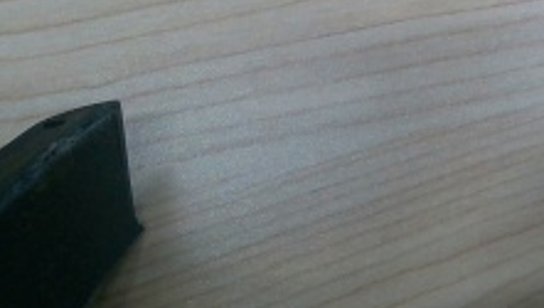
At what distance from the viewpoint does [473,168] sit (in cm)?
9.7

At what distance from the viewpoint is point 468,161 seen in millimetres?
98

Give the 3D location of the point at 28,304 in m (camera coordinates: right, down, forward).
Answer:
(-0.028, 0.018, 0.069)

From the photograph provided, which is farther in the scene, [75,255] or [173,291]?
[173,291]

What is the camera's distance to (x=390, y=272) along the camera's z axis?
0.305 feet

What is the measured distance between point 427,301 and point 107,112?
60 millimetres

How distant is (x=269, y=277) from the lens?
0.095m

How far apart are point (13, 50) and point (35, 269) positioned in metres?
0.064

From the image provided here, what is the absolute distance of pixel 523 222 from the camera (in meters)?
0.093

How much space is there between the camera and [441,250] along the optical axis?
9.3 centimetres

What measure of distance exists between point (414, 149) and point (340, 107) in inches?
0.65

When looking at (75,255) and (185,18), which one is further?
(185,18)

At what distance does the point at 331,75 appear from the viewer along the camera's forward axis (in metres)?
0.107

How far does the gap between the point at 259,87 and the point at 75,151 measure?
0.042m

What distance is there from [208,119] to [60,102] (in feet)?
0.099

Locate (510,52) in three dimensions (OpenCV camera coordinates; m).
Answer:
(0.049, -0.021, 0.104)

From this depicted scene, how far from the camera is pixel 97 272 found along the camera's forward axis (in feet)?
0.265

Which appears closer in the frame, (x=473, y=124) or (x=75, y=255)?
(x=75, y=255)

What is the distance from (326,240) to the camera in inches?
3.79

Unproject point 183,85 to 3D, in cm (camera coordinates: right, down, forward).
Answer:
(-1.7, -1.4, 11.0)

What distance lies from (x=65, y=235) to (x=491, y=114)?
76 millimetres
